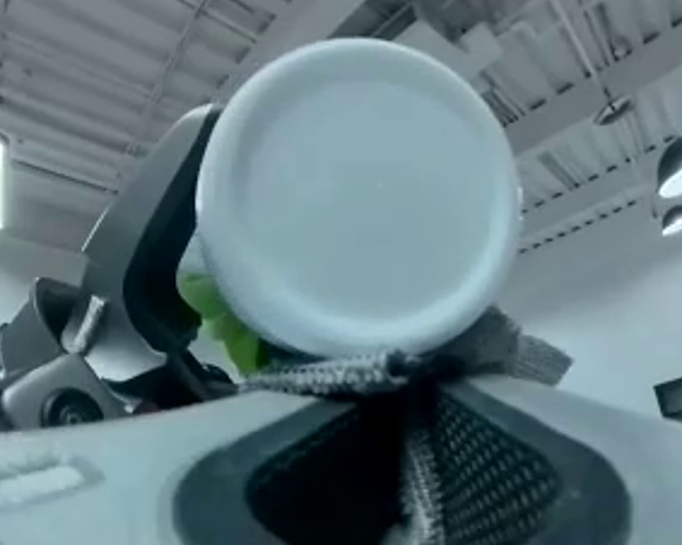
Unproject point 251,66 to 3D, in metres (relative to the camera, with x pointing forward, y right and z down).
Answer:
(1.725, -0.511, -1.053)

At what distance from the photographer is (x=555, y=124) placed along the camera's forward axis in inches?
88.05

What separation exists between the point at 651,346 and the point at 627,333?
0.40 meters

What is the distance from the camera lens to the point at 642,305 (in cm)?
428.5

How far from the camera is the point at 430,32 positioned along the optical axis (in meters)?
1.39

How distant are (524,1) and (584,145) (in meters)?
2.24

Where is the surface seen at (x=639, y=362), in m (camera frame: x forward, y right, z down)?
(4.296, 4.211, 1.568)

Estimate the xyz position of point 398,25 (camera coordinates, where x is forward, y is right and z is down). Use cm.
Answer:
(145.5, 24.1, -116.9)

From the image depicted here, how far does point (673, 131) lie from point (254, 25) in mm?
4197

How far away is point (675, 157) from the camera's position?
54.19 inches

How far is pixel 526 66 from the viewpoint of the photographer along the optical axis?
77.07 inches

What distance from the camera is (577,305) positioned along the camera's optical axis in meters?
5.00

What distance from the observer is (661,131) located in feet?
8.84

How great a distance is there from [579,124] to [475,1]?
126.7 centimetres

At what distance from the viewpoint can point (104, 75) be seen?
1917 millimetres

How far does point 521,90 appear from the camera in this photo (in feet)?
7.16
